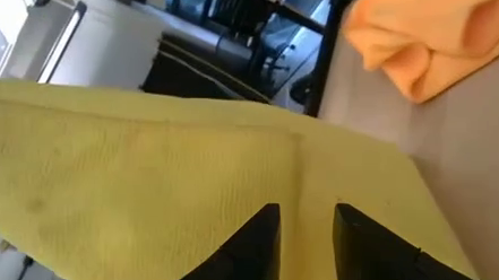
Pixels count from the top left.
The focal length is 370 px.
* **camera depth of the cloth at [450, 6] (cm):** 31.5
* **end effector line-up move for the cloth at [450, 6] (cm):** right 14.2, up 7.4
